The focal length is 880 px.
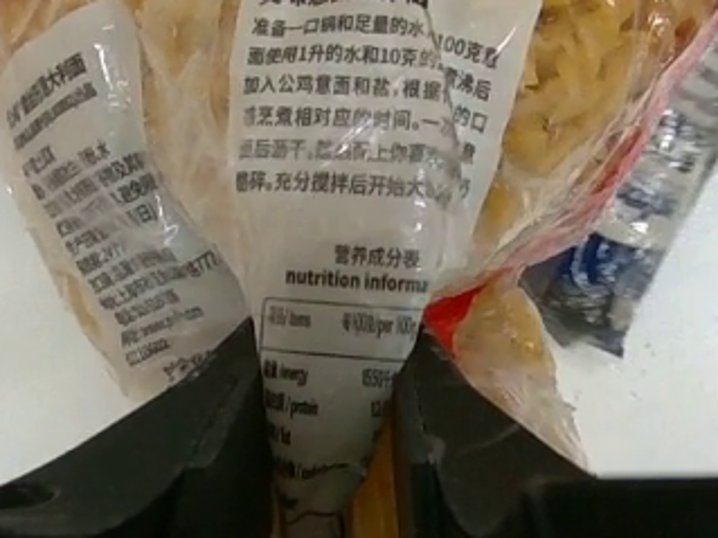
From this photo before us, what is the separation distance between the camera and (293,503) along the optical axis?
12.4 centimetres

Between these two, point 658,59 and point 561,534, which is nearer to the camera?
point 561,534

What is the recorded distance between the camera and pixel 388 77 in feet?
0.37

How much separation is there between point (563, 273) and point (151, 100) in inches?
6.07

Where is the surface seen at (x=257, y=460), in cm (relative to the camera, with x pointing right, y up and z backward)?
(-1.2, -2.3, -10.8)

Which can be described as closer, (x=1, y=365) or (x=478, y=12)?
(x=478, y=12)

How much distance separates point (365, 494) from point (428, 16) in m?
0.07

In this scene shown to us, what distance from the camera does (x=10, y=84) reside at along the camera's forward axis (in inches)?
5.69

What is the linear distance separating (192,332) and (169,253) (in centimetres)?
1.3

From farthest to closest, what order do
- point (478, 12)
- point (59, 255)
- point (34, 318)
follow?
1. point (34, 318)
2. point (59, 255)
3. point (478, 12)

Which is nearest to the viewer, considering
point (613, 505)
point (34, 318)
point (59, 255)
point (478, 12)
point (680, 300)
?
point (613, 505)

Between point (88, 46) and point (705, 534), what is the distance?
0.409 ft

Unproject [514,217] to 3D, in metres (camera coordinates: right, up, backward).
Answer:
(0.022, 0.007, -0.125)

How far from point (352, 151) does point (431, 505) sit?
2.21 inches

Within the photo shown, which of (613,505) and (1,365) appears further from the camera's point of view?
(1,365)

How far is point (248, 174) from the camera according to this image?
0.12m

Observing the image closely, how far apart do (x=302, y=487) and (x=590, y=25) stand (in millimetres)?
77

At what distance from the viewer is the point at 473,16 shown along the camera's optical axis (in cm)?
11.8

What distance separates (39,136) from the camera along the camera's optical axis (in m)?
0.14

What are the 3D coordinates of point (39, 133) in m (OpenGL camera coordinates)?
(-0.051, 0.022, -0.142)

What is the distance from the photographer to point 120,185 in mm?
137

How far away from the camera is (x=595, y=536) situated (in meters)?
0.03

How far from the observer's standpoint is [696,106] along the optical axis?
24.0cm
